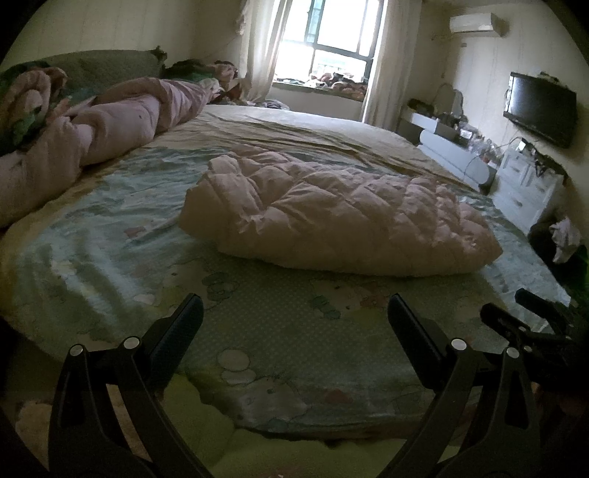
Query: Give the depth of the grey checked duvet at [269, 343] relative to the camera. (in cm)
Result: I don't see the grey checked duvet anywhere in the frame.
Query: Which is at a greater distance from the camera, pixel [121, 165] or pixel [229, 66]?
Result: That's pixel [229, 66].
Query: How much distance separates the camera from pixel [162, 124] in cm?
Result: It's 81.6cm away.
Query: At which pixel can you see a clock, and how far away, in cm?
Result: I don't see the clock anywhere in the frame.
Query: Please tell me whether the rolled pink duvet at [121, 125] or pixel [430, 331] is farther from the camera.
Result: Probably the rolled pink duvet at [121, 125].
